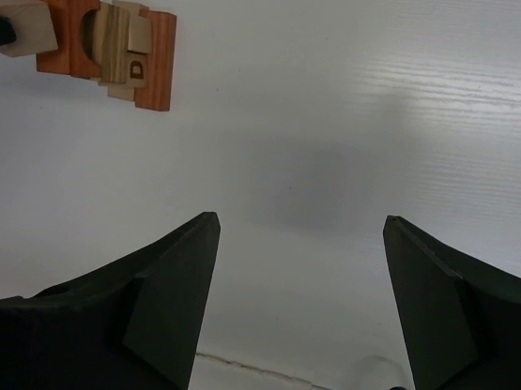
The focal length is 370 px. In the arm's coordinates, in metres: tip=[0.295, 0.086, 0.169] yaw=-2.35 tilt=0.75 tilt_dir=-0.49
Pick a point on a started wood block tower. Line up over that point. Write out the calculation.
Started wood block tower: pixel (117, 45)
Going straight down, the gripper lands at: (353, 165)
Offset right in the image ≈ -0.184 m
Offset up in the image ≈ 0.099 m
Image right, in the arm's axes = (cos(yaw), sin(yaw)) = (cos(-2.35), sin(-2.35)) = (-0.703, -0.711)
Image up, in the arm's axes = (-sin(yaw), cos(yaw)) = (0.711, -0.703)
Move = offset right × image right + offset up × image up = -0.184 × (-0.703, -0.711) + 0.099 × (0.711, -0.703) = (0.200, 0.061) m
New position = tip + move = (0.295, 0.086) + (0.200, 0.061) = (0.495, 0.147) m
Length of the move = √(0.200² + 0.061²) = 0.209 m
Lined up before the move (within 0.02 m)? 0.209 ≥ 0.02, so no
